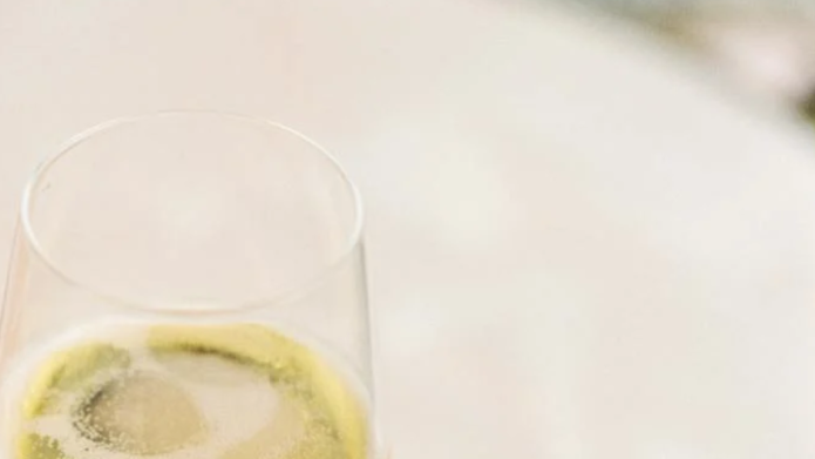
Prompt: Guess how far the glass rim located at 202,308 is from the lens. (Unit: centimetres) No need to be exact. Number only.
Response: 36

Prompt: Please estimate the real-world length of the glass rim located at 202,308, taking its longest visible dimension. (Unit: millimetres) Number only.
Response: 59

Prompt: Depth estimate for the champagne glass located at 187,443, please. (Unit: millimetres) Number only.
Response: 381

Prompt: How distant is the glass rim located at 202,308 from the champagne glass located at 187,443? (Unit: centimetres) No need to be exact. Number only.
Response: 3

